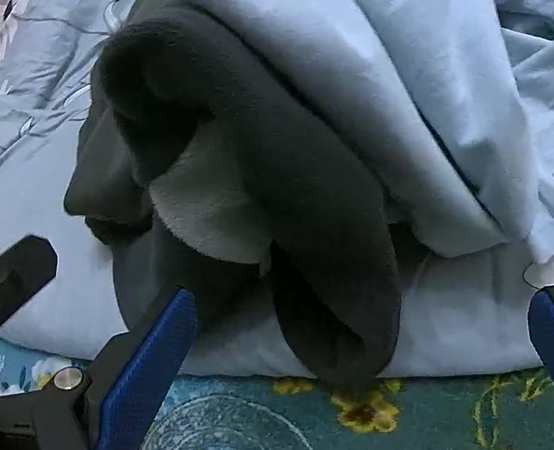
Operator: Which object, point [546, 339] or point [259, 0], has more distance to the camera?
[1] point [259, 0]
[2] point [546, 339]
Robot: [1]
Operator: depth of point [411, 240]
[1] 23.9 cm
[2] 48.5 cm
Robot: [1]
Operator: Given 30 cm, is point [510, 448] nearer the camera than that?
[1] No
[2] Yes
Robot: [2]
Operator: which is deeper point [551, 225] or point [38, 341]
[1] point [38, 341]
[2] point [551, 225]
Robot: [1]
